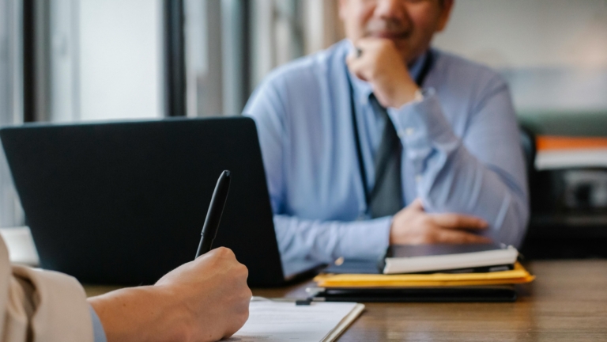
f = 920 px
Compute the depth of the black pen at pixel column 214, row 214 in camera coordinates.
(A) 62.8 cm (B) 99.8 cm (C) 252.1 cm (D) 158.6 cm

B

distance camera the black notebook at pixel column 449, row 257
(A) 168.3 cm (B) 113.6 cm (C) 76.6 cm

B

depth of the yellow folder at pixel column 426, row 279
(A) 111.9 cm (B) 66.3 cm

A

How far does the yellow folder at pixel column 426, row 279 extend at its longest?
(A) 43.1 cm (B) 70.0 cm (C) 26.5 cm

C

